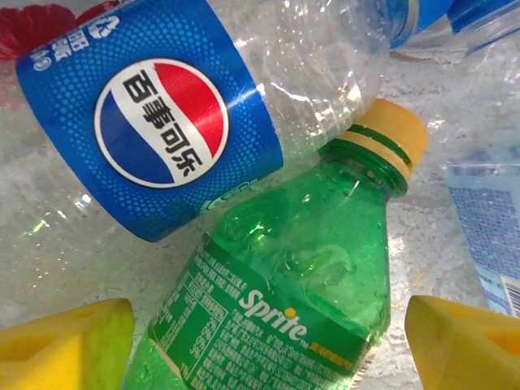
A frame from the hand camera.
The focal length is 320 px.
Would the blue cap at <465, 12> be on the right or left hand side of a person looking over the camera's shoulder?
right

Which border of the image, left or right, is nearer to the blue cap at <465, 12>?
right

